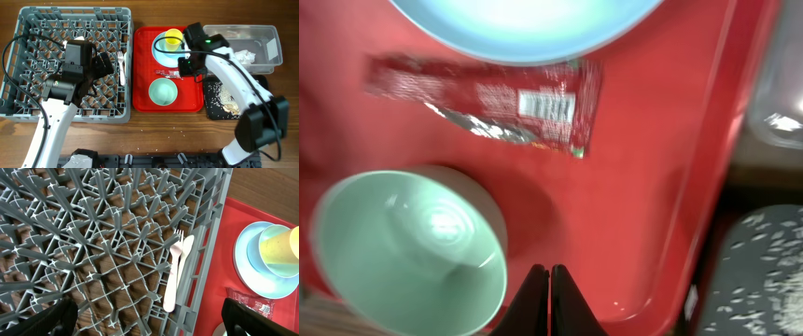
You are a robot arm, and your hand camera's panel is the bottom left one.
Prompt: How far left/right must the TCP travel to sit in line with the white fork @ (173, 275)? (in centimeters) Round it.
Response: The side offset from the fingertips to the white fork @ (173, 275) works out to 5cm right.

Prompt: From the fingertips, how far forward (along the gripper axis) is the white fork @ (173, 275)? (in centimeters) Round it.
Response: The gripper's remaining advance to be level with the white fork @ (173, 275) is 17cm.

